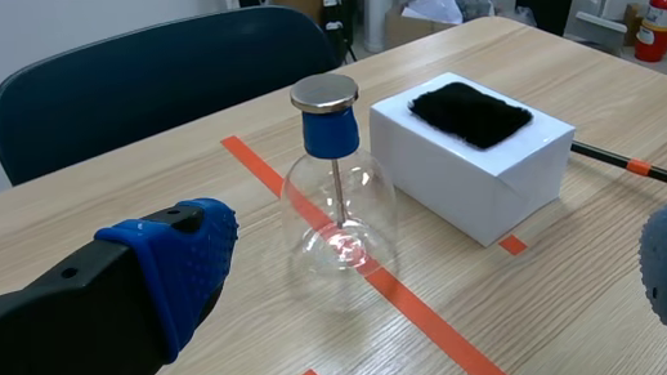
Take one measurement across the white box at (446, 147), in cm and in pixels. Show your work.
Actual size ~ 19.4 cm
Edge pixels: (371, 112), (554, 198)
Apparent size = sqrt((554 - 371)**2 + (198 - 112)**2) = 202 px
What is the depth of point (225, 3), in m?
1.741
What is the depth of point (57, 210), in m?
0.491
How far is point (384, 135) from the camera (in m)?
0.488
